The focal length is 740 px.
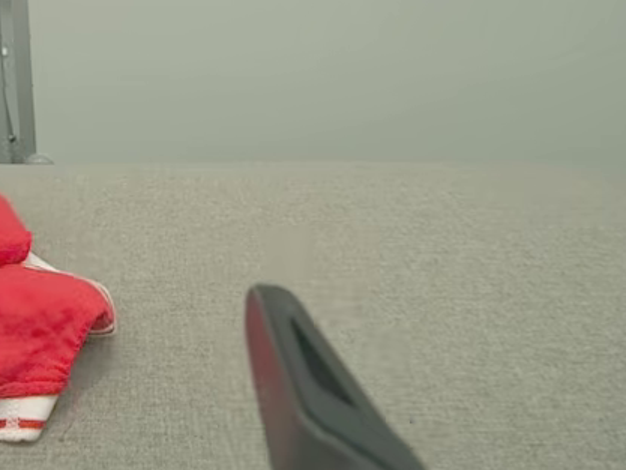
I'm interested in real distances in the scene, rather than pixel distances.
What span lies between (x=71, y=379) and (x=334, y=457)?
0.217 meters

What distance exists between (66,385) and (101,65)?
1.792 feet

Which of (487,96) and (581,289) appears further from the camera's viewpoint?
(487,96)

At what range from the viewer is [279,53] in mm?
779

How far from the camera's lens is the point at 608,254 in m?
0.421

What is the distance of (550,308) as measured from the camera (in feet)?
1.189

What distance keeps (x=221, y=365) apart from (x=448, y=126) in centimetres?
61.0

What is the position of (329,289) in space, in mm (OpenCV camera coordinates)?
(6, 25, 353)

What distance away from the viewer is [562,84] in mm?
856

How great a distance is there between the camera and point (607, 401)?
12.30 inches

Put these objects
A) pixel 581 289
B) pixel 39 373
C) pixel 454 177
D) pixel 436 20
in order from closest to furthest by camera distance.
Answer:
1. pixel 39 373
2. pixel 581 289
3. pixel 454 177
4. pixel 436 20

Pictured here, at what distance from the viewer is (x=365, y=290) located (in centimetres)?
35.5

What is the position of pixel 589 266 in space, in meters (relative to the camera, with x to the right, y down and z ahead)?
(0.126, 0.016, 0.405)

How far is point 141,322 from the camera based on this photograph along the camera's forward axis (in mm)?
309

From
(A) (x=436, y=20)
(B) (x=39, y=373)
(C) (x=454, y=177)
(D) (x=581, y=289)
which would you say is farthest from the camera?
(A) (x=436, y=20)

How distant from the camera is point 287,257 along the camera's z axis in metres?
0.374

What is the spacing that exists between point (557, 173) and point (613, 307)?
0.177 meters

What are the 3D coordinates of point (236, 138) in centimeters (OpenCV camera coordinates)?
(-8.2, -10.5, 81.4)

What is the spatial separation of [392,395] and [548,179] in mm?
268

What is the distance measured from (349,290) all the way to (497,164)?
8.92 inches

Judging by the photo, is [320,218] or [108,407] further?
[320,218]

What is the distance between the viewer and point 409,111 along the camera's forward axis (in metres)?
0.838

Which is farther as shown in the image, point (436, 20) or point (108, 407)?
point (436, 20)
